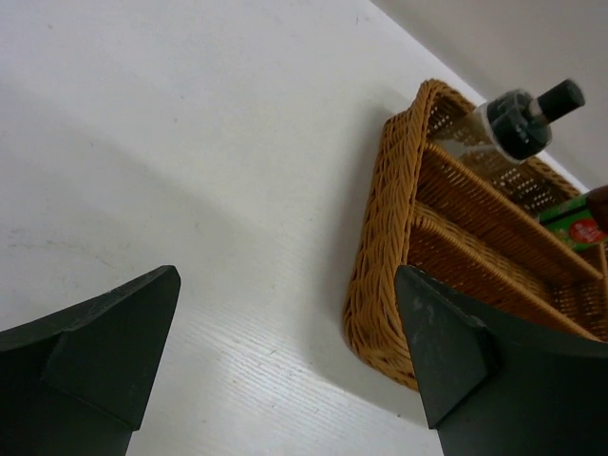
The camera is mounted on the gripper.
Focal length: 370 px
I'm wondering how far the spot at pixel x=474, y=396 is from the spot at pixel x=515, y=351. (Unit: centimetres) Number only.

2.2

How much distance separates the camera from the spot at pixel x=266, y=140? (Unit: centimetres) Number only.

31.6

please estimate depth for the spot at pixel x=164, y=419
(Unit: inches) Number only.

8.0

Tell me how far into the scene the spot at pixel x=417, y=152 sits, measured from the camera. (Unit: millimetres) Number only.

305

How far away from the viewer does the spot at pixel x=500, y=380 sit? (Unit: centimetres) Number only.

7.2

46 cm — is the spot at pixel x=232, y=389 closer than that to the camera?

yes

